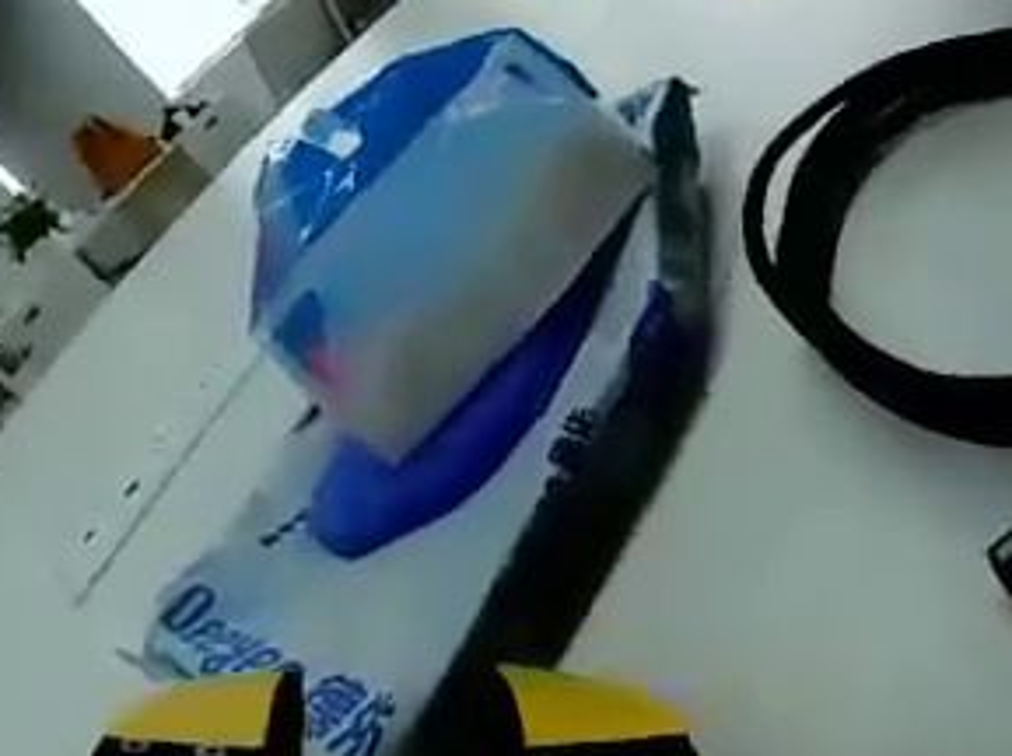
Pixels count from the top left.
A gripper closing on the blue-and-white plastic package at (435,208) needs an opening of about 9.9 centimetres.
